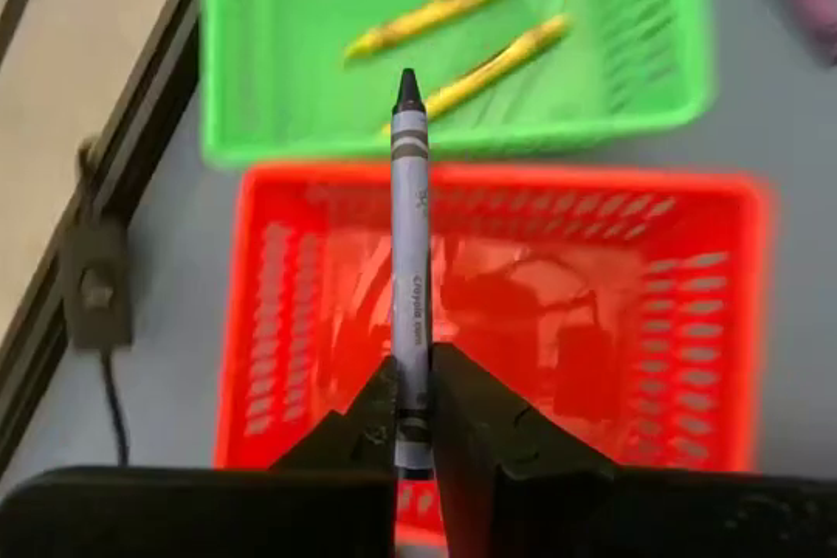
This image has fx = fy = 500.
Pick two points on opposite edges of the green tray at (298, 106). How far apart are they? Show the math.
True size ≈ 15.4 cm
Edges: (203, 82), (709, 82)
Apparent size = 709 - 203 = 506 px
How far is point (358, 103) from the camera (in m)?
0.215
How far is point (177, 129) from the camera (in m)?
0.241
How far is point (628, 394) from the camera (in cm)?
18.3
